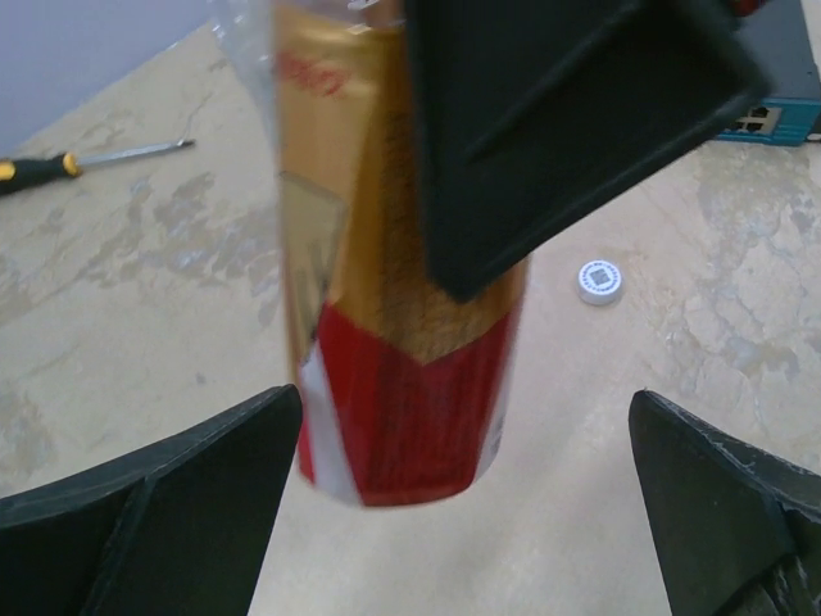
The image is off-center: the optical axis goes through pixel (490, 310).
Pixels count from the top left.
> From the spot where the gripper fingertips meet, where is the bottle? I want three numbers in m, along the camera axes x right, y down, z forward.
(-0.015, -0.014, -0.011)
